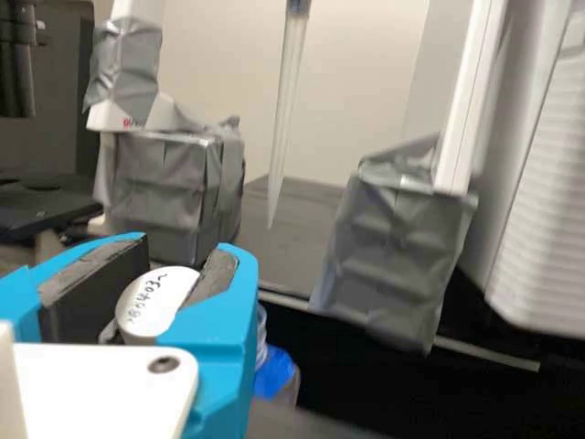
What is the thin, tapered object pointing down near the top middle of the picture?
It is a long, translucent pointed tip that looks like a pipette tip.

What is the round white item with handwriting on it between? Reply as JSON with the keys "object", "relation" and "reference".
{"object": "round white item with handwriting", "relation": "between", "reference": "the dark pads of your gripper"}

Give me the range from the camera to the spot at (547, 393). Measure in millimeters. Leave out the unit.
308

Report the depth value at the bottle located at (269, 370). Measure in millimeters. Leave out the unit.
269

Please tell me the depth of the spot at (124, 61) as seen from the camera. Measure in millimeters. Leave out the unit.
321

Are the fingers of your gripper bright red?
No, they are bright blue.

